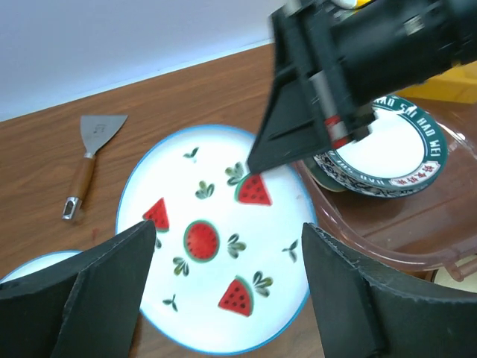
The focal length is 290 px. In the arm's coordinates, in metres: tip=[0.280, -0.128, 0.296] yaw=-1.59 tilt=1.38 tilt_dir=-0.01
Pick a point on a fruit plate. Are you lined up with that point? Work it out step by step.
Fruit plate: pixel (226, 289)
Going straight down, the gripper lands at: (234, 284)
Gap right in the picture ≈ -0.008 m
Gap up in the picture ≈ -0.002 m
Picture right, in the arm's axes = (cos(yaw), sin(yaw)) = (cos(-1.59), sin(-1.59)) = (-0.019, -1.000)
Picture up, in the arm's axes = (-sin(yaw), cos(yaw)) = (1.000, -0.019)
Move = gap right × picture right + gap up × picture up = -0.008 × (-0.019, -1.000) + (-0.002) × (1.000, -0.019) = (-0.002, 0.008) m
Target = tip + move = (0.280, -0.128) + (-0.002, 0.008) = (0.278, -0.120) m
Length of the move = √((-0.002)² + 0.008²) = 0.008 m
Lined up (within 0.02 m)? 0.008 < 0.02, so yes
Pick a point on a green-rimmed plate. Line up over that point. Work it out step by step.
Green-rimmed plate: pixel (403, 154)
Going straight down, the gripper lands at: (234, 284)
Gap right in the picture ≈ 0.263 m
Gap up in the picture ≈ 0.218 m
Picture right, in the arm's axes = (cos(yaw), sin(yaw)) = (cos(-1.59), sin(-1.59)) = (-0.019, -1.000)
Picture up, in the arm's axes = (-sin(yaw), cos(yaw)) = (1.000, -0.019)
Move = gap right × picture right + gap up × picture up = 0.263 × (-0.019, -1.000) + 0.218 × (1.000, -0.019) = (0.213, -0.267) m
Target = tip + move = (0.280, -0.128) + (0.213, -0.267) = (0.493, -0.395) m
Length of the move = √(0.213² + (-0.267)²) = 0.342 m
Lined up to begin with (within 0.02 m)? 0.342 ≥ 0.02, so no
